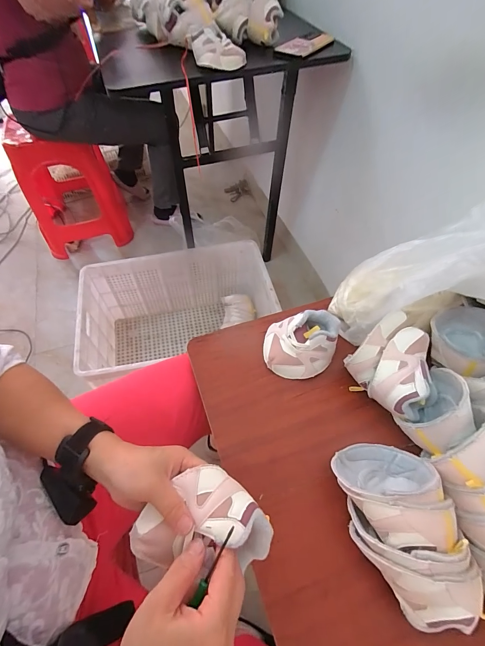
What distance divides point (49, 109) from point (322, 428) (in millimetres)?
1327

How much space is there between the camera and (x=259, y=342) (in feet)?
1.85

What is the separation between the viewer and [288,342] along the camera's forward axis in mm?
524

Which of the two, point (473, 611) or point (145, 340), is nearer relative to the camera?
point (473, 611)

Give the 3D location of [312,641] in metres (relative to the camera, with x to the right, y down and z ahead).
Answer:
(0.079, 0.368, 0.335)

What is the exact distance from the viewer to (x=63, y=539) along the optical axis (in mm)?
302

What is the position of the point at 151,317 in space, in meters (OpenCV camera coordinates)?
(-0.375, -0.018, 1.217)

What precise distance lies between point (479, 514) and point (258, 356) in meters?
0.34

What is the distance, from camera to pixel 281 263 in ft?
4.64

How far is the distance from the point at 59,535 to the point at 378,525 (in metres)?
0.36

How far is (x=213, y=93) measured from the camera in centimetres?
88.2

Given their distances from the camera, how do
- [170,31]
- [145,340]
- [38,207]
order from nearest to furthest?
[170,31]
[145,340]
[38,207]

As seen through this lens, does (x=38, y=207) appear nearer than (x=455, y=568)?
No

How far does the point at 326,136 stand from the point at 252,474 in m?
1.25

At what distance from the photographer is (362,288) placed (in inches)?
21.51

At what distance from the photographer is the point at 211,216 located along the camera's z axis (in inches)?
66.08

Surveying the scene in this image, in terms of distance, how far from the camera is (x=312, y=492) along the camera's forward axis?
16.68 inches

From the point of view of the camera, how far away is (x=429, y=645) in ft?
1.13

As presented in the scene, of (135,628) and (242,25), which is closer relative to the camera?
(135,628)

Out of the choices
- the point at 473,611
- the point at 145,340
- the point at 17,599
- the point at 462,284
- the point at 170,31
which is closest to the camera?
the point at 17,599

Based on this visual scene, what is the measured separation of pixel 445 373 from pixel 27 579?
56.6 centimetres

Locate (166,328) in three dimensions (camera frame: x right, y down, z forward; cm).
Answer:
(-31.1, 2.8, 119.9)

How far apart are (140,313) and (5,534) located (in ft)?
3.35
